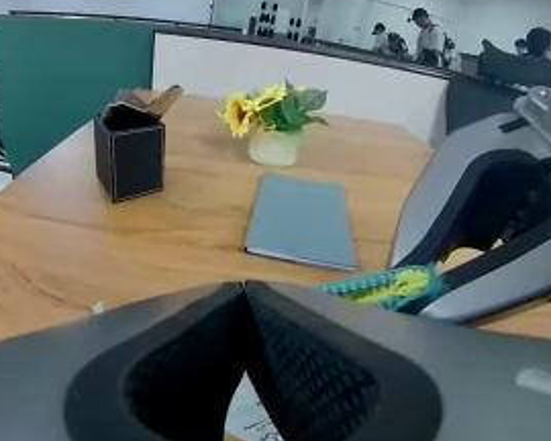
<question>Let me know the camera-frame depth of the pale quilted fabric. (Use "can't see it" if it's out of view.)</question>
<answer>can't see it</answer>
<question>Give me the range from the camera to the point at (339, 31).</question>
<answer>4.827 m</answer>
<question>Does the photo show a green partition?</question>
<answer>yes</answer>
